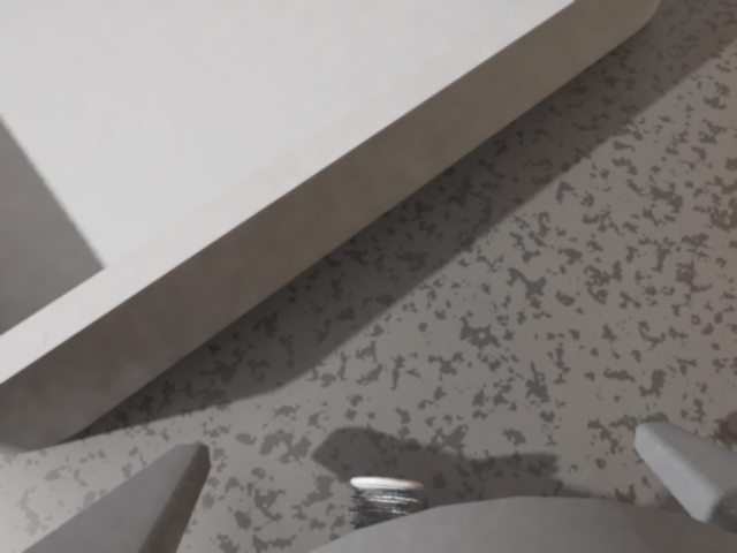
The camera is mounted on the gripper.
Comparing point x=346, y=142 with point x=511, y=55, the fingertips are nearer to point x=346, y=142.
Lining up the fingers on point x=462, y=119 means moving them 0.5 inches right and 2.3 inches up.
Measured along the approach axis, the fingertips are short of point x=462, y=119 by 1.8 inches.
